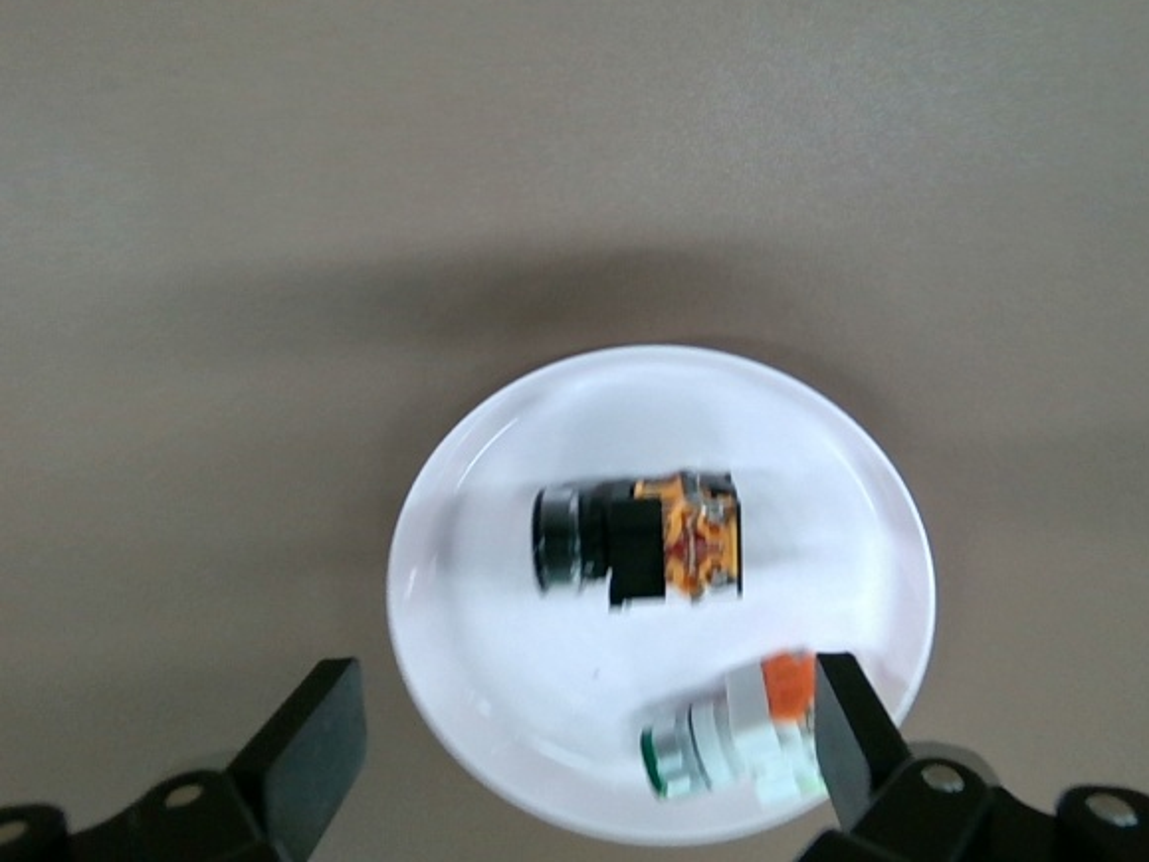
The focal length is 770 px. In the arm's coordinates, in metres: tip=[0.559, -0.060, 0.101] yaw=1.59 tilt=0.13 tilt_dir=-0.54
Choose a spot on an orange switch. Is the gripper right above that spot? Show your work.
Orange switch: at (638, 538)
Going straight down, the gripper lands at: (618, 524)
Offset right in the picture ≈ 0.006 m
Offset up in the picture ≈ -0.004 m
Picture right, in the arm's axes = (cos(yaw), sin(yaw)) = (cos(1.59), sin(1.59)) = (-0.019, 1.000)
Picture up, in the arm's axes = (-sin(yaw), cos(yaw)) = (-1.000, -0.019)
Move = offset right * picture right + offset up * picture up = 0.006 * (-0.019, 1.000) + (-0.004) * (-1.000, -0.019) = (0.004, 0.006) m
Goal = tip + move = (0.559, -0.060) + (0.004, 0.006) = (0.563, -0.054) m
Length of the move = sqrt(0.004^2 + 0.006^2) = 0.007 m
Lined up (within 0.02 m)? 0.007 < 0.02, so yes
